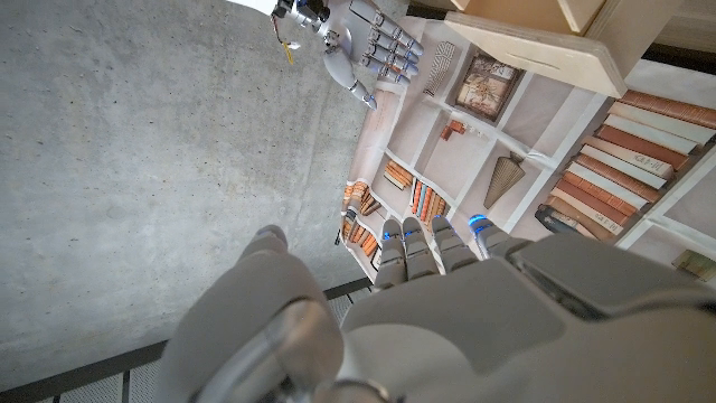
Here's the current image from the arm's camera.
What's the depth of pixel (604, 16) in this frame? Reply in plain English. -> Close to 17.5 centimeters.
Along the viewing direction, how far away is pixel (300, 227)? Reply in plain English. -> Approximately 129.0 centimeters.
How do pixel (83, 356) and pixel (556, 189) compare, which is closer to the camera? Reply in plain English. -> That's pixel (556, 189).
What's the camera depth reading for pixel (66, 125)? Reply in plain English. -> 63.8 centimeters, roughly.
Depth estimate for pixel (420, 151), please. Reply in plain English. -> The camera is 78.2 centimeters from pixel (420, 151).
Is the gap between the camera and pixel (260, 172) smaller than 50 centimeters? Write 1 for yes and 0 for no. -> 0
